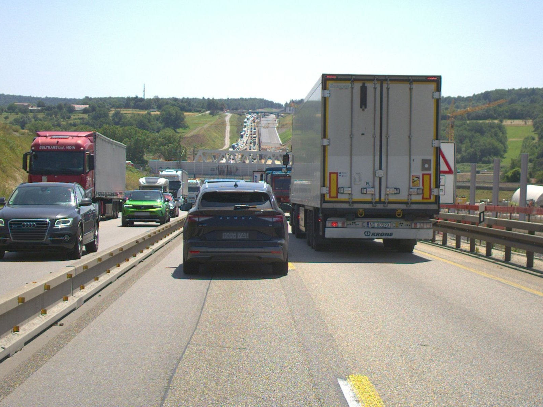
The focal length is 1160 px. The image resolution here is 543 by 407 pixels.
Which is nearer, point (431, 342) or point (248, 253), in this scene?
point (431, 342)

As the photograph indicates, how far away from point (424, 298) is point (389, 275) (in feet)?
13.4

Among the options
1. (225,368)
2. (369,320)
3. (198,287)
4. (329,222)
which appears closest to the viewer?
(225,368)

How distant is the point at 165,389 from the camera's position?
28.4 feet

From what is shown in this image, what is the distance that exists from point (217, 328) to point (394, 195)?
13031 mm

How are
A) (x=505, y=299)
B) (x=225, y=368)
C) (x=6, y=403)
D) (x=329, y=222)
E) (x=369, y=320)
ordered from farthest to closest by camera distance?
(x=329, y=222)
(x=505, y=299)
(x=369, y=320)
(x=225, y=368)
(x=6, y=403)

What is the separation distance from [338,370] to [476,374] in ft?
3.69

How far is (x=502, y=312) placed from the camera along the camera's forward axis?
1460 cm

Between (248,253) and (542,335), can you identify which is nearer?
(542,335)

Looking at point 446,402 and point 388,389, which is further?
point 388,389

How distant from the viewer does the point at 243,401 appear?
817cm

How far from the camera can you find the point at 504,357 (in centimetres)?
1049

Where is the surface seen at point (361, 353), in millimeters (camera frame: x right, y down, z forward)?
(828, 1366, 10678)

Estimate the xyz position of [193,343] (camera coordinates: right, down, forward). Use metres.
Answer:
(-0.75, 1.33, 11.14)

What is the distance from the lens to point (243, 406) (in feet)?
26.4

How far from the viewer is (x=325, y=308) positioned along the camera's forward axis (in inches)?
576

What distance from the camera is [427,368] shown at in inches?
388

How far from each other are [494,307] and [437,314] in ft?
4.48

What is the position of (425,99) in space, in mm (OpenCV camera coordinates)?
(3281, -2205, 24844)

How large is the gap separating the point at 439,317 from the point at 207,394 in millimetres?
5880

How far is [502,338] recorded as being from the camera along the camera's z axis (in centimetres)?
1193

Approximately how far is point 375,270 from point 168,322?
8917 mm

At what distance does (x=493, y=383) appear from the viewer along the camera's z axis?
29.8 ft
